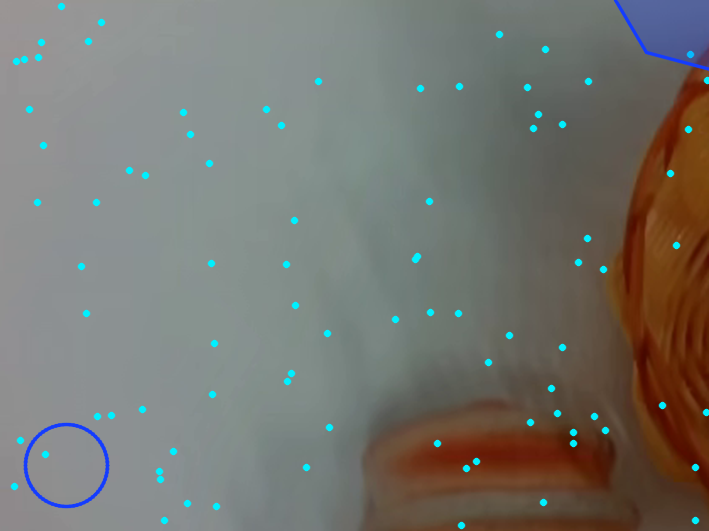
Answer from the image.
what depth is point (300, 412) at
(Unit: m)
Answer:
0.231
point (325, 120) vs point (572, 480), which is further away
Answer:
point (325, 120)
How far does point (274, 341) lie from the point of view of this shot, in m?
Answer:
0.236
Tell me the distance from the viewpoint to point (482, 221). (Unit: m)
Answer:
0.260
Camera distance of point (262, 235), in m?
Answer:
0.246
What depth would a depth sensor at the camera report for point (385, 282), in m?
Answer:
0.248
